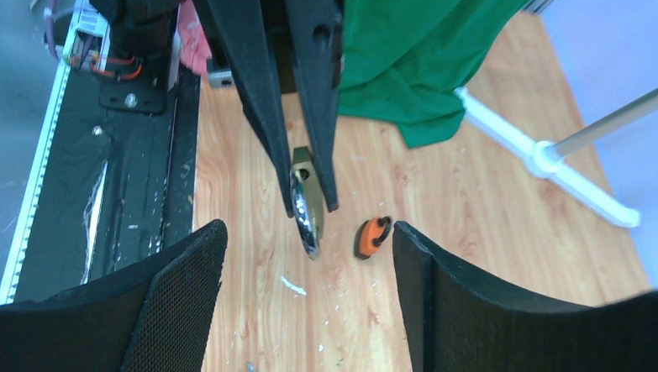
Question: Tell me the distance from the viewpoint to the spot at pixel (284, 25).
A) 22.7 cm
B) 10.8 cm
C) 15.6 cm
Answer: C

Question: If I'm looking through this camera, how far away is the spot at pixel (296, 141)?
A) 15.8 cm
B) 49.0 cm
C) 27.8 cm
D) 86.4 cm
Answer: B

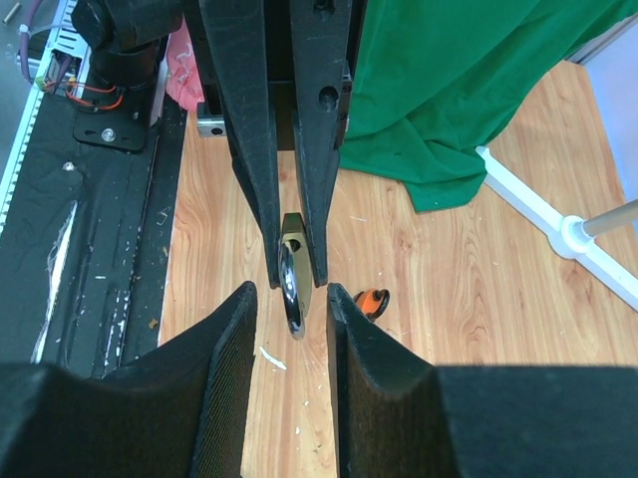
Question: Tell me the distance from the viewpoint to the spot at pixel (592, 186).
A) 118.5 cm
B) 40.9 cm
C) 69.6 cm
D) 201.7 cm
Answer: C

Question: If I'm looking through this camera, how far away is the spot at pixel (572, 46)?
A) 32.7 cm
B) 54.0 cm
Answer: B

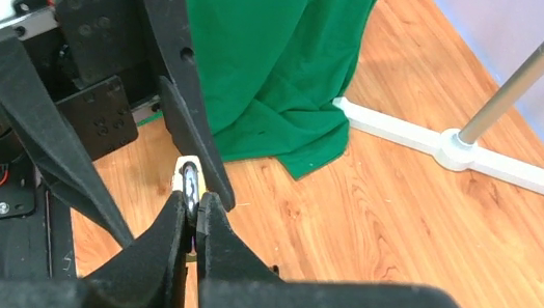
Question: Tell me the distance from the viewpoint to the spot at pixel (192, 121).
A) 12.2 cm
B) 39.4 cm
C) 21.9 cm
Answer: C

Question: If I'm looking through this camera, how far away is the spot at pixel (243, 274)?
A) 8.2 cm
B) 16.8 cm
Answer: A

